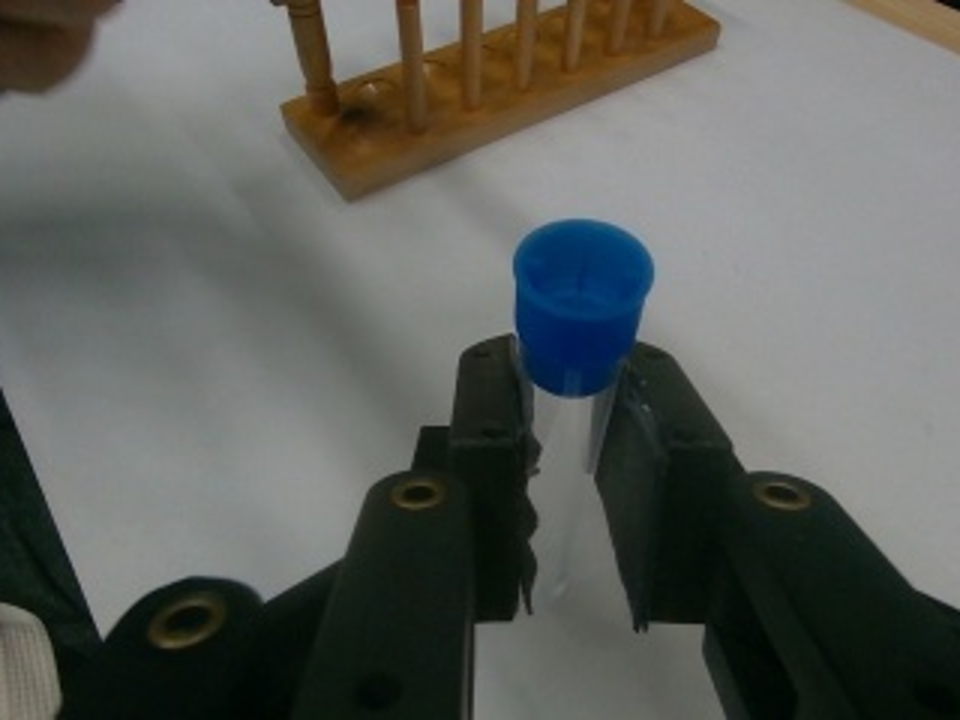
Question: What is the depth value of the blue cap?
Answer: 7.4 cm.

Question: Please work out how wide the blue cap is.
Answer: 1.4 cm.

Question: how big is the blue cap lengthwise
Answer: 2.1 cm.

